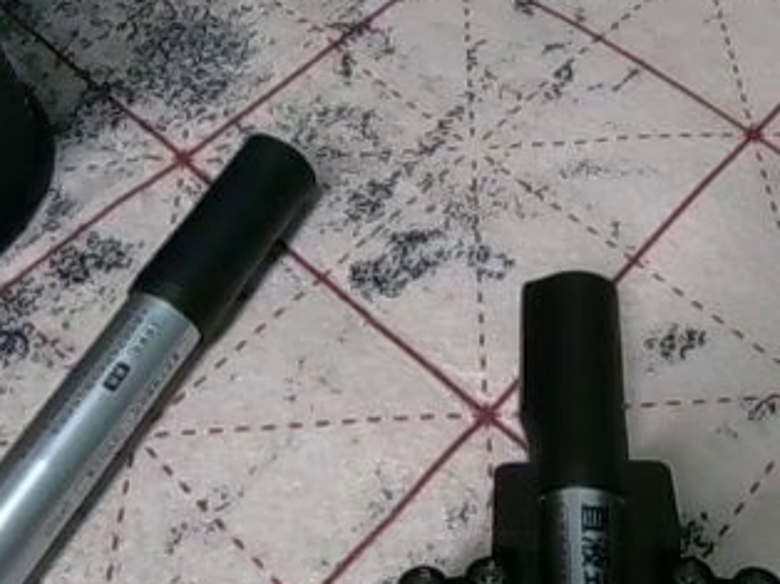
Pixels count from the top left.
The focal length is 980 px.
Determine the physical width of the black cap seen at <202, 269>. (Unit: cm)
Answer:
About 2.0 centimeters.
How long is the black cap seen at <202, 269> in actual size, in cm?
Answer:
About 4.5 centimeters.
